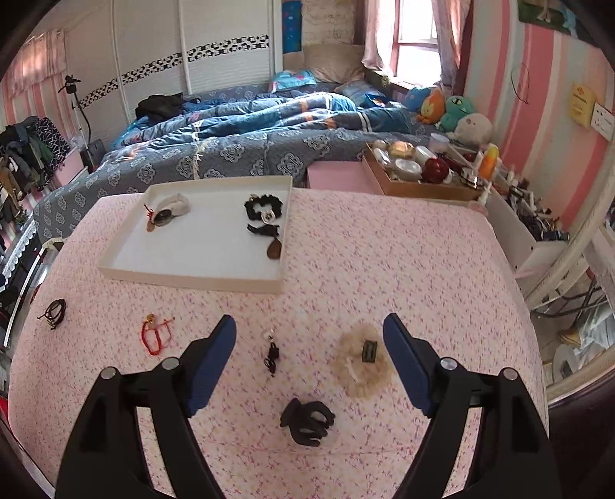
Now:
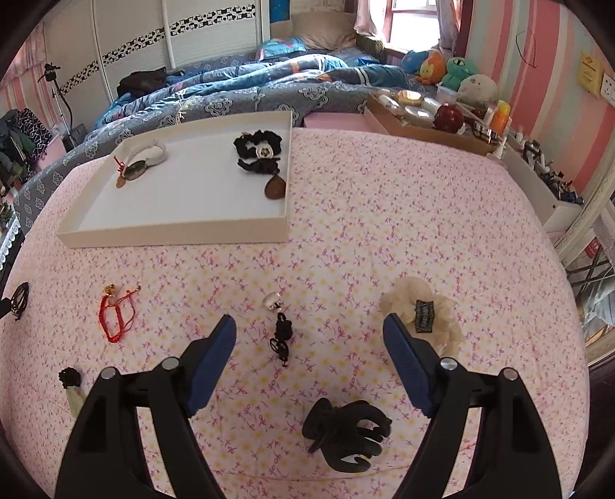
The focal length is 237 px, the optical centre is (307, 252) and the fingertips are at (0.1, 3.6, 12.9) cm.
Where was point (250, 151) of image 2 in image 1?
[256, 214]
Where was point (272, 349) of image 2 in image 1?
[265, 365]
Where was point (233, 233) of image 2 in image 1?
[243, 286]
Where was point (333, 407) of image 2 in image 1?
[301, 404]
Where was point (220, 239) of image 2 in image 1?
[234, 289]
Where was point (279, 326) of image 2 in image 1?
[270, 351]
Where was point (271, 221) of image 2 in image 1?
[270, 281]
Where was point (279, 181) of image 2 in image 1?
[278, 244]
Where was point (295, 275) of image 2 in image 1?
[284, 317]
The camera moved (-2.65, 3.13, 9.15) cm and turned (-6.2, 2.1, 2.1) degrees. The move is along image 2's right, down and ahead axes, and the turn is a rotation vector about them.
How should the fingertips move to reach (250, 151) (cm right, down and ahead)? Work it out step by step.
In image 1: (256, 214)
Lens distortion: too large to triangulate
Estimated depth ~ 28.3 cm
Right of the camera ~ -7.6 cm
Down from the camera ~ -13.2 cm
From the fingertips = (right, down, depth) - fingertips = (-7.6, -13.2, 28.3) - (0.1, 3.6, 12.9) = (-7.7, -16.8, 15.4) cm
Between the fingers? no
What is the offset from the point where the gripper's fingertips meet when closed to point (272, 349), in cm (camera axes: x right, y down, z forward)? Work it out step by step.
In image 1: (265, 365)
Lens distortion: too large to triangulate
Estimated depth ~ 14.9 cm
Right of the camera ~ -2.4 cm
Down from the camera ~ 6.6 cm
From the fingertips = (right, down, depth) - fingertips = (-2.4, 6.6, 14.9) - (0.1, 3.6, 12.9) = (-2.5, 3.0, 2.0) cm
Between the fingers? no
